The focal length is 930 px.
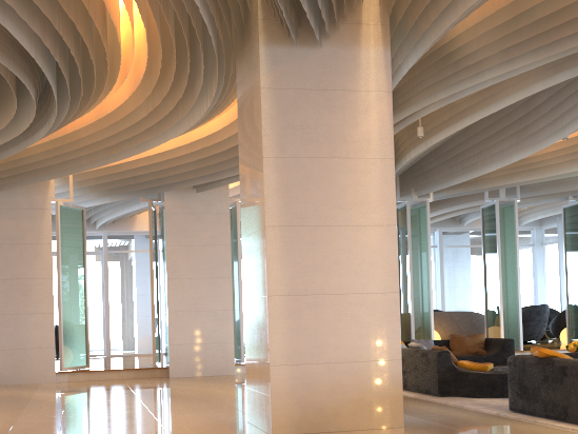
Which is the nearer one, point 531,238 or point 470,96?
point 470,96

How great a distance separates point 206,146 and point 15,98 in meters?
4.78

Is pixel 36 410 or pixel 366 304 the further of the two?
pixel 36 410

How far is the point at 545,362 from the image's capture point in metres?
8.63

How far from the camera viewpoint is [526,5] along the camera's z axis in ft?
28.9

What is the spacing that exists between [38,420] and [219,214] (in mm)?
8223

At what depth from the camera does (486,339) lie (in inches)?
629

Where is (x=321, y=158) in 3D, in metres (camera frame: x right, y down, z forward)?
(0.30, -0.53, 8.60)

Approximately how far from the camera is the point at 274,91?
8573 millimetres

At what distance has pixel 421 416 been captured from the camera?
9.34 metres

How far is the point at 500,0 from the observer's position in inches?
355

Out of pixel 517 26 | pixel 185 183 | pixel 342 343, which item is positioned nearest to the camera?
pixel 342 343

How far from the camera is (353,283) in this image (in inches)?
336

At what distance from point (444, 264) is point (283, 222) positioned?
1931 centimetres

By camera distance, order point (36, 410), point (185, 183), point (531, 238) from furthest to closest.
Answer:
point (531, 238) → point (185, 183) → point (36, 410)

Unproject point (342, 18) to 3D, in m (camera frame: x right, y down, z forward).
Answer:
(0.50, -1.82, 8.80)

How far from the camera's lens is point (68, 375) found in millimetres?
17414

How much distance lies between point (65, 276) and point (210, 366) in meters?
3.23

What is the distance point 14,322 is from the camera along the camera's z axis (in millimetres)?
17287

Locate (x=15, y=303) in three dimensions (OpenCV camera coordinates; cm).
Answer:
(-507, 161, 1733)

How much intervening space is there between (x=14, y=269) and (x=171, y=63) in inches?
318

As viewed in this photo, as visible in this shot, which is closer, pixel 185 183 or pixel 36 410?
pixel 36 410

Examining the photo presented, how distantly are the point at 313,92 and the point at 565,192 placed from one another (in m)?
13.0
